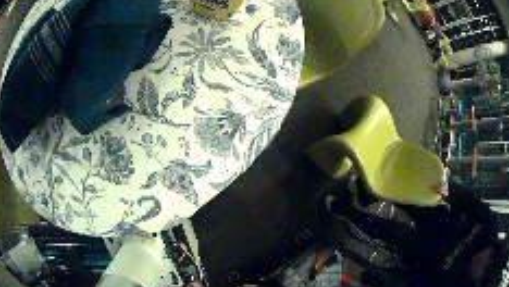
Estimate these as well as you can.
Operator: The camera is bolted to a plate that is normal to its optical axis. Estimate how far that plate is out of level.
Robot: 18°
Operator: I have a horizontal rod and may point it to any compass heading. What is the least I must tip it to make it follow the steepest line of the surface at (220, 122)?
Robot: 0°
